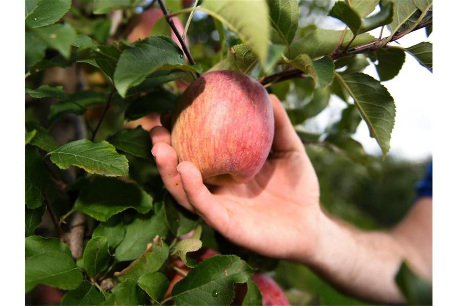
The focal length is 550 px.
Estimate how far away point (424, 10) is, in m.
0.412
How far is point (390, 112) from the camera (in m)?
0.434
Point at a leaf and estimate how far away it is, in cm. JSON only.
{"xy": [148, 61], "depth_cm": 36.3}
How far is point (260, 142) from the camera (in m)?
0.428
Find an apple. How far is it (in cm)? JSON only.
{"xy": [224, 127], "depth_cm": 41.2}
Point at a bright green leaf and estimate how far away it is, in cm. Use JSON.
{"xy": [90, 158], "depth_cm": 37.7}
